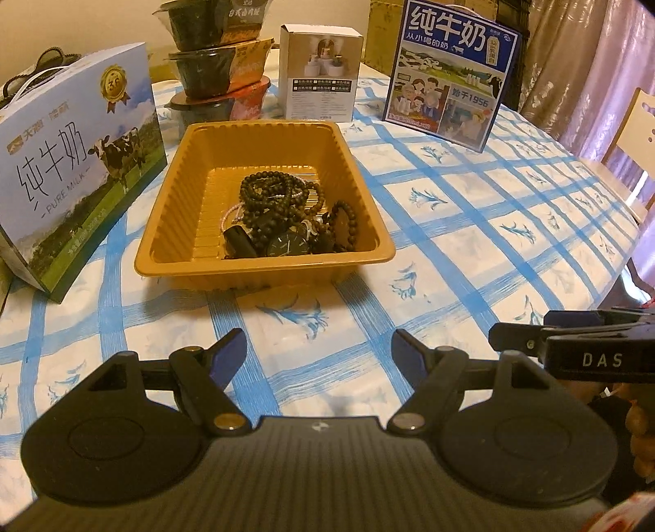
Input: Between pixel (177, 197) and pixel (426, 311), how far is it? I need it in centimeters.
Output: Around 27.6 cm.
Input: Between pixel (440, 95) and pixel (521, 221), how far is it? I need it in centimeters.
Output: Around 29.3 cm.
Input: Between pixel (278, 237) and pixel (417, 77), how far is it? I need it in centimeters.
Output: Around 45.1 cm.
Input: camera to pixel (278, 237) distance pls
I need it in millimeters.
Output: Around 297 mm.
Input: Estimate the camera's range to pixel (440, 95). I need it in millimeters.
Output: Around 503 mm.
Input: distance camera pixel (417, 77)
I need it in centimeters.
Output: Around 49.6 cm.
